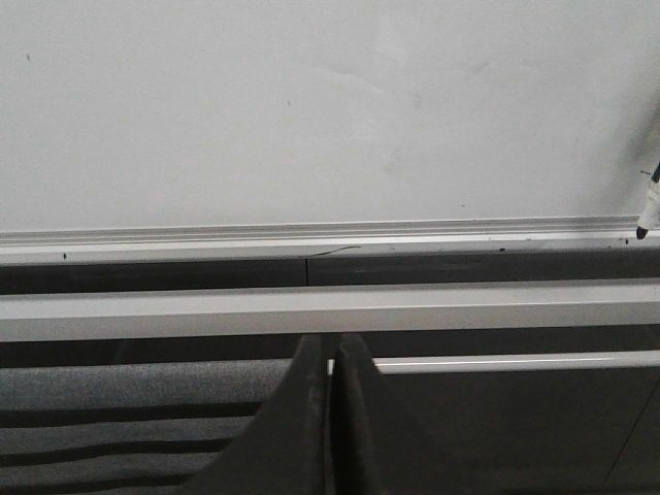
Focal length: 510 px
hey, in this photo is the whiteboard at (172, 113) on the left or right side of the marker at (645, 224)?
left
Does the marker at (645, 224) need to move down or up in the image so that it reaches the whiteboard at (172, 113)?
up
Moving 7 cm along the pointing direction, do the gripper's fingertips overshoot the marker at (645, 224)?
no
